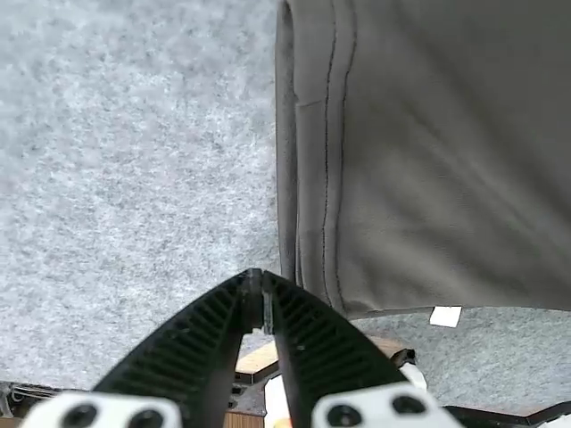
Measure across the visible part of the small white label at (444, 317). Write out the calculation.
Real span ≈ 1.7 cm
Opposite edges: (430, 317), (459, 317)
Span in the image = 459 − 430 = 29 px
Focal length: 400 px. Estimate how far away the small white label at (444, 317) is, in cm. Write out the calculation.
Distance = focal length × real span / span in the image = 400 × 1.7 / 29 = 23.4 cm
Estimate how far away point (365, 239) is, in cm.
19.2
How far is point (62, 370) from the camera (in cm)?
23.8
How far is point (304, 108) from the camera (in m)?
0.153
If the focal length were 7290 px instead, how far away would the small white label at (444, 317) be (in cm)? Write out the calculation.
Distance = focal length × real span / span in the image = 7290 × 1.7 / 29 = 427.3 cm
